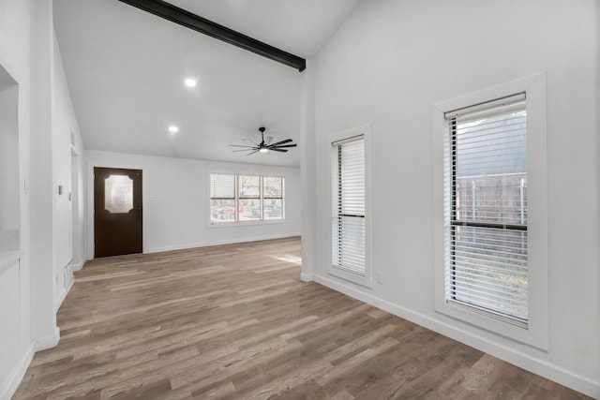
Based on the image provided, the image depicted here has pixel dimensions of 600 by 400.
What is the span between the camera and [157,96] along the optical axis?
168 inches

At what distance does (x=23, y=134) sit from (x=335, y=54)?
128 inches

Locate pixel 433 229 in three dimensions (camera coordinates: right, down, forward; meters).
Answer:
(1.21, 0.26, 2.39)

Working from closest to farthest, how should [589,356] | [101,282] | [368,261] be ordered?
[589,356], [368,261], [101,282]

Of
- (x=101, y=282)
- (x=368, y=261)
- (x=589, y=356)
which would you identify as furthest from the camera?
(x=101, y=282)

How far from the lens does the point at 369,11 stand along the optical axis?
300 centimetres

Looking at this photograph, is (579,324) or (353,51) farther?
(353,51)

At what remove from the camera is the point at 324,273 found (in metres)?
3.70

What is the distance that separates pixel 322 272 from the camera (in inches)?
147

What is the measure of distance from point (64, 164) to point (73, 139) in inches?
38.3

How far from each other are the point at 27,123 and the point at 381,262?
3337 mm

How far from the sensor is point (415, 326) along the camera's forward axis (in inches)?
97.7

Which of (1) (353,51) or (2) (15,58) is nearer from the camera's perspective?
(2) (15,58)

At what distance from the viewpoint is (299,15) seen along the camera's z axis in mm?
3146

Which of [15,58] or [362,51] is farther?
[362,51]

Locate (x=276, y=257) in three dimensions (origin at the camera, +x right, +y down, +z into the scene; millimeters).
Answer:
(-500, 1196, 5535)

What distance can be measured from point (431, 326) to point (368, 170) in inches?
65.0

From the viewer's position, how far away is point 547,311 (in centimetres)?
176

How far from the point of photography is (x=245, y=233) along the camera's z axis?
7.61 metres

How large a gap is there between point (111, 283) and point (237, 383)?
10.5 feet

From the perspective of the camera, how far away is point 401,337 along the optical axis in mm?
2281

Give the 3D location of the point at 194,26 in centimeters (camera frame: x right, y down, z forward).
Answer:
(-121, -199, 304)

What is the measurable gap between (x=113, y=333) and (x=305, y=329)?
67.7 inches
